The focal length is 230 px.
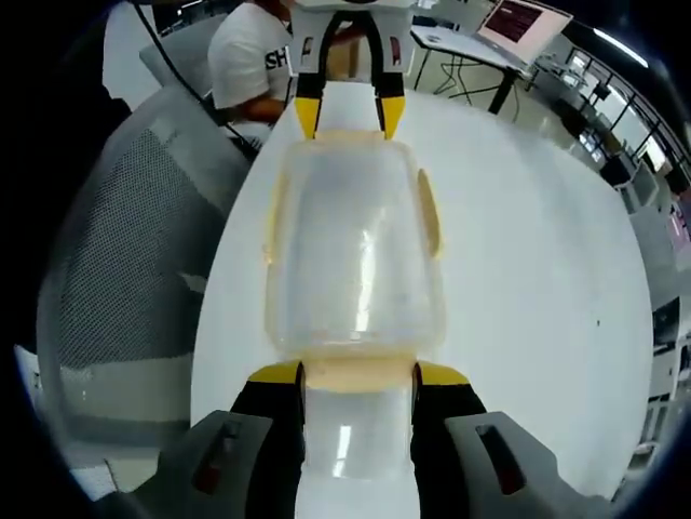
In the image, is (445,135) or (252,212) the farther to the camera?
(445,135)

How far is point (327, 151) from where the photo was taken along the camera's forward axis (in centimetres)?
18.9

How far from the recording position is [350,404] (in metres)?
0.182

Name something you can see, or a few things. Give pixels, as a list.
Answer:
- container [354,249]
- white shirt [254,60]
- chair [119,249]

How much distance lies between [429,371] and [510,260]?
0.759 ft

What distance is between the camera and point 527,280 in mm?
237

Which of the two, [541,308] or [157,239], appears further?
[541,308]

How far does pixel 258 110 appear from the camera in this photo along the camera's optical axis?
455mm

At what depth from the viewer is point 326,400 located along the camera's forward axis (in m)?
0.183

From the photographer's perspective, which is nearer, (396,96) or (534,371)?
(396,96)

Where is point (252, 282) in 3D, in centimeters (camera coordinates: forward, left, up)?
(22.3, 10.6, -2.1)

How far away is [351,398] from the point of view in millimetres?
185

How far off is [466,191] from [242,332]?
1.079 feet

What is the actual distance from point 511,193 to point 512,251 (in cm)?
11.4

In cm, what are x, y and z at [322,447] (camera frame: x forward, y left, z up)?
(16.4, 3.0, -17.4)

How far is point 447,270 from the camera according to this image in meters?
0.237

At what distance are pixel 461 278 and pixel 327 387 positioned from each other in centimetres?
18.5

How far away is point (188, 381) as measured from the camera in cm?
21.0
